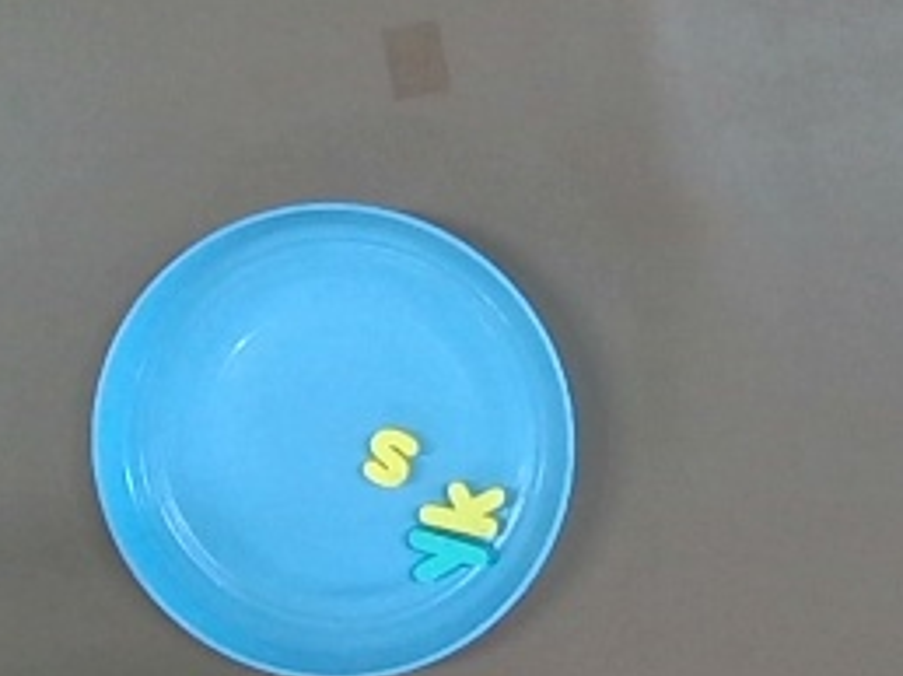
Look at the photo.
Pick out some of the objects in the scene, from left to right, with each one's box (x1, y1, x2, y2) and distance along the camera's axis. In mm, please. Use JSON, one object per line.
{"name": "yellow letter", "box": [360, 427, 420, 487], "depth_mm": 571}
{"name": "blue letter", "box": [406, 525, 494, 585], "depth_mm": 574}
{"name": "yellow letter", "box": [420, 483, 508, 539], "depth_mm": 572}

